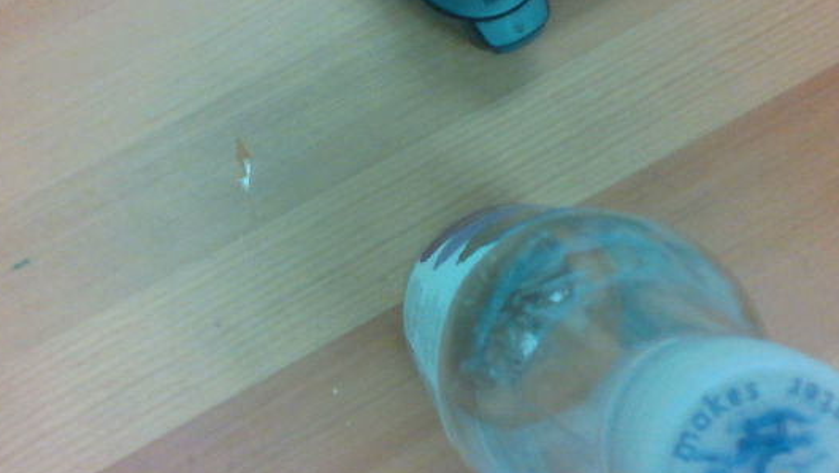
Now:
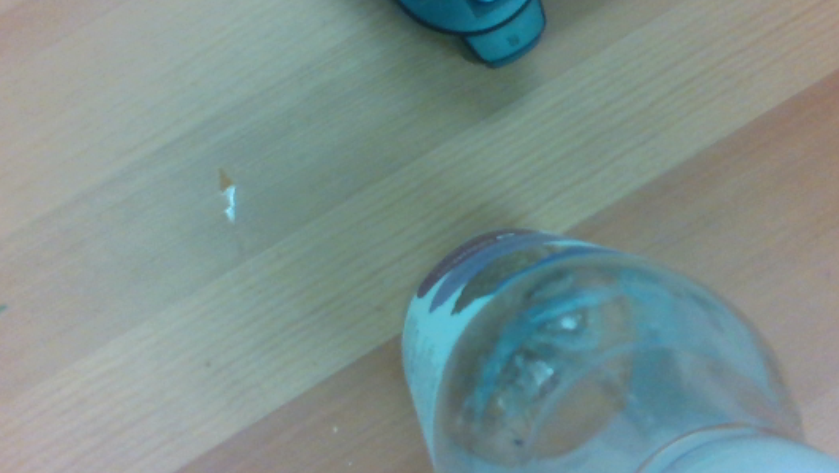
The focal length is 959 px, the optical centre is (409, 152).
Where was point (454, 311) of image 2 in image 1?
[459, 261]
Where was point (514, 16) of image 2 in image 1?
[521, 5]
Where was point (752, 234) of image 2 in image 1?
[735, 224]
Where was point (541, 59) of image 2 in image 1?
[543, 51]
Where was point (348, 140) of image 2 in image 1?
[358, 119]
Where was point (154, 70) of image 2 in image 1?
[180, 45]
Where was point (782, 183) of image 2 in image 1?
[764, 177]
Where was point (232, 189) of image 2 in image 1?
[248, 160]
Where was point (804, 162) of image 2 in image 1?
[786, 159]
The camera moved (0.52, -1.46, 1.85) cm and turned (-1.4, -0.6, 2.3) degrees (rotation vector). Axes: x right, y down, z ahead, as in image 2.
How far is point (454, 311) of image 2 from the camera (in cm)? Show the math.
Match in image 1: (459, 261)
Lens distortion: small
Without the rotation = (459, 261) rotated by (1.4, 0.6, -2.3) degrees = (473, 235)
Parallax in y = 235 − 311 = -76 px
Pixels from centre = 235 − 152 = 83 px
Depth = (focal length × move down − pixels from centre × move ahead) / parallax = (959 × (-1.46) − 83 × 1.85) / (-76) = (-1400.14 − 153.55) / (-76) = -1553.69 / (-76) = 20.4 cm
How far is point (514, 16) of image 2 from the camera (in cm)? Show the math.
Match in image 1: (521, 5)
Lens distortion: small
Without the rotation = (521, 5) rotated by (1.4, 0.6, -2.3) degrees = (525, -24)
Parallax in y = -24 − 16 = -40 px
Pixels from centre = -24 − 152 = -176 px
Depth = (focal length × move down − pixels from centre × move ahead) / parallax = (959 × (-1.46) − (-176) × 1.85) / (-40) = (-1400.14 − (-325.6)) / (-40) = -1074.54 / (-40) = 26.9 cm
